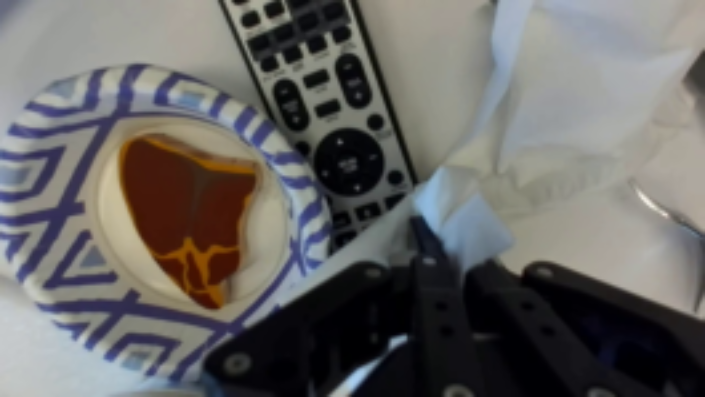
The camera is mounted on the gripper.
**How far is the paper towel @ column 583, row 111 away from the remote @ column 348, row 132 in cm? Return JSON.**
{"value_cm": 9.2}

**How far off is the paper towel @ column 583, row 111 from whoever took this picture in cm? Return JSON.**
{"value_cm": 15.3}

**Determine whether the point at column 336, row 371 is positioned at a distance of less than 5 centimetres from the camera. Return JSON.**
{"value": false}

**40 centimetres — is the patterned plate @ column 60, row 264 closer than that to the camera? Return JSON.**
{"value": true}

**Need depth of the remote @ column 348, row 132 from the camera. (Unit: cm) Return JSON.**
{"value_cm": 17.5}

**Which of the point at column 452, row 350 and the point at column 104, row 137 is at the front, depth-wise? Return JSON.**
{"value": "point at column 452, row 350"}

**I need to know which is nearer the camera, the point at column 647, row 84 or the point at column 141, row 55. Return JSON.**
{"value": "point at column 647, row 84"}

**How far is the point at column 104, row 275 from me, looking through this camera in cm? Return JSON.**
{"value_cm": 19.0}

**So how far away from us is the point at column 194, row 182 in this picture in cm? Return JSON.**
{"value_cm": 18.1}

